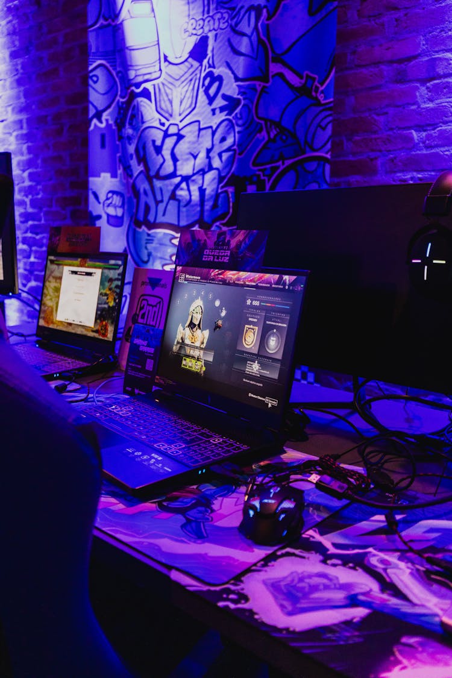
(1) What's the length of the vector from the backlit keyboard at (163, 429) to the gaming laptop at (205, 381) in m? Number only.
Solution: 0.120
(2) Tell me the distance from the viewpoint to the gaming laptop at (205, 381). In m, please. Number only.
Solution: 1.174
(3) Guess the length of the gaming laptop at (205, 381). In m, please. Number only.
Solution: 0.420
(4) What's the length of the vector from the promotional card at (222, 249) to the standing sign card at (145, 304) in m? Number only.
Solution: 0.249
